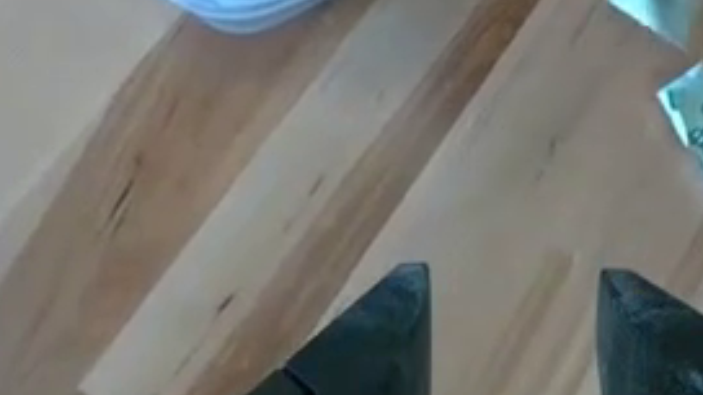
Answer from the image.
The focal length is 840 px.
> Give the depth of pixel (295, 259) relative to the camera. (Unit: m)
0.253 m.
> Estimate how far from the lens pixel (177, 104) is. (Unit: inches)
Somewhere near 10.1 in.
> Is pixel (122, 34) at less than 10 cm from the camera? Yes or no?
no
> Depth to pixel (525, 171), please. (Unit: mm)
267 mm.
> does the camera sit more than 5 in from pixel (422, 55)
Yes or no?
yes
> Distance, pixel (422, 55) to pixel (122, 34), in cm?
Around 9.2 cm.
